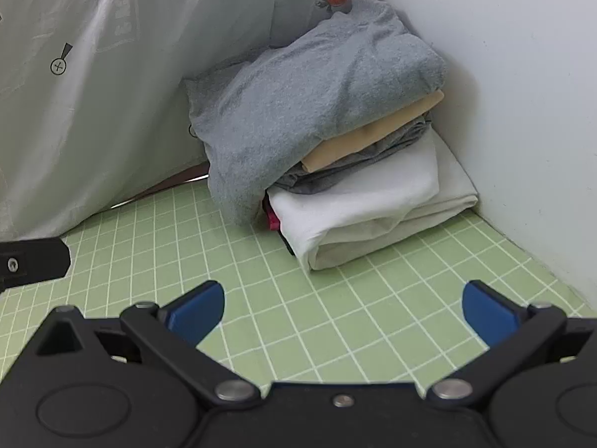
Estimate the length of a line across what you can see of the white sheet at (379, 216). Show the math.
Real size: about 10.1 cm
Edges: (362, 168), (390, 243)
Size in the image = sqrt((390 - 362)^2 + (243 - 168)^2) = 80 px
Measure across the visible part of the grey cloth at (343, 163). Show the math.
Real size: about 20.0 cm
Edges: (282, 188), (424, 132)
Size in the image = sqrt((424 - 282)^2 + (188 - 132)^2) = 153 px
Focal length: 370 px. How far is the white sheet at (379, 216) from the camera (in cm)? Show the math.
Depth = focal length * real size / size in the image = 370 * 10.1 / 80 = 46.7 cm
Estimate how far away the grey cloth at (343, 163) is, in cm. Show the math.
Depth = focal length * real size / size in the image = 370 * 20.0 / 153 = 48.4 cm
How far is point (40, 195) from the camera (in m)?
0.508
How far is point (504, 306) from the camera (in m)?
0.092
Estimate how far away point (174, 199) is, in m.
0.623
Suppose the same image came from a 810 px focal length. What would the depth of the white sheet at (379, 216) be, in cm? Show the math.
Depth = focal length * real size / size in the image = 810 * 10.1 / 80 = 102.3 cm
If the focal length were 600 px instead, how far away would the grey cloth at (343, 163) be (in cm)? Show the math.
Depth = focal length * real size / size in the image = 600 * 20.0 / 153 = 78.4 cm
